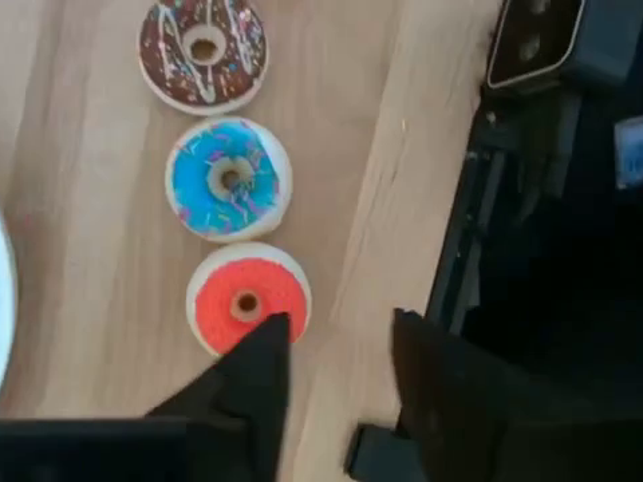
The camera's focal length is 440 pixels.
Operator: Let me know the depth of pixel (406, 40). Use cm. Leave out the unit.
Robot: 19.8
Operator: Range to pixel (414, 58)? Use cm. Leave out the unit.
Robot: 19.9
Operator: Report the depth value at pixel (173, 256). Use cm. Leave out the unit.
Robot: 18.1
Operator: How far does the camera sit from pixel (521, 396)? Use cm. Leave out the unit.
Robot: 6.4
